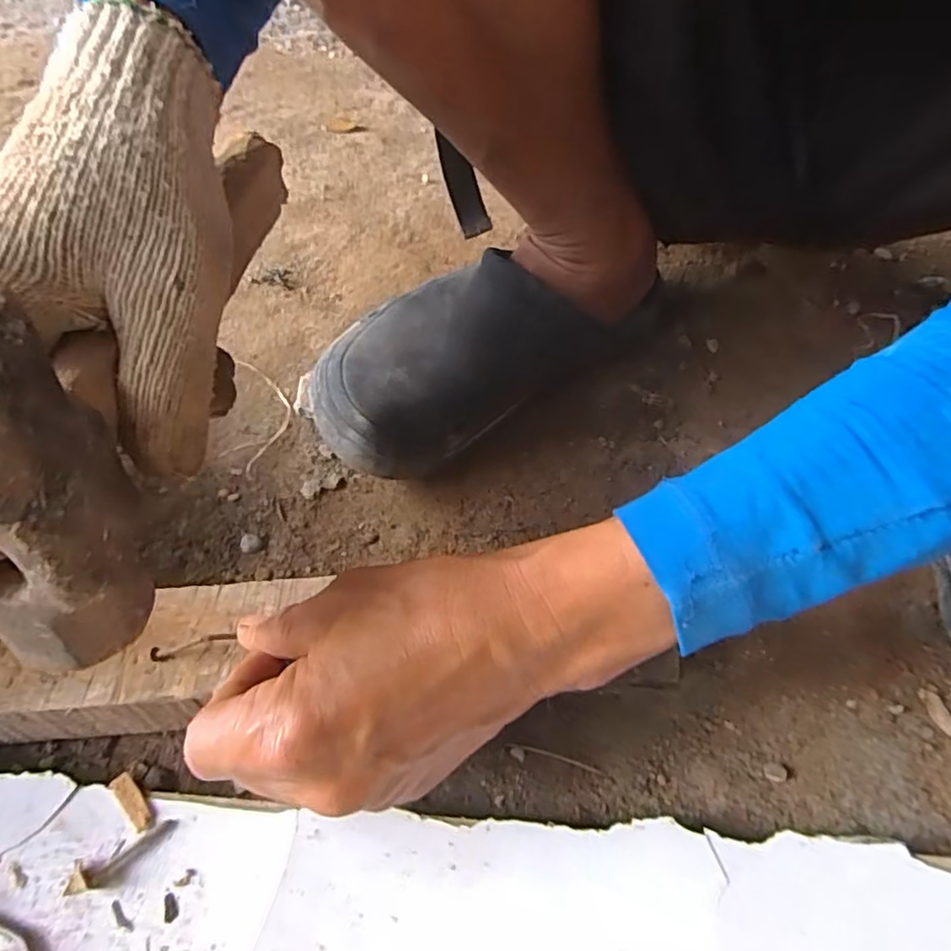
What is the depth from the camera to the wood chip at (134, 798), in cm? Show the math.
Edge pixels: (117, 776), (149, 829)
Physical size parallel to the image plane: about 2.5 cm
Size in the image = sqrt((149 - 117)^2 + (829 - 776)^2) = 62 px
Focal length: about 620 px
Depth = focal length * physical size / size in the image = 620 * 2.5 / 62 = 25.0 cm
